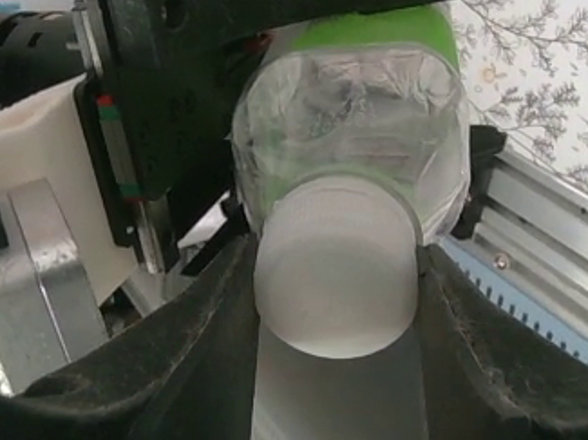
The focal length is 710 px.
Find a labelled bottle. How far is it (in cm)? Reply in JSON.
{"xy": [350, 131], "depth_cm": 16.8}
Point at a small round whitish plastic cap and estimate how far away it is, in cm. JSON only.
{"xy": [337, 248], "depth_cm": 13.4}
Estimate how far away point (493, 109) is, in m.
0.472
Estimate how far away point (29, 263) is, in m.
0.140
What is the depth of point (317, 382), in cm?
73.5
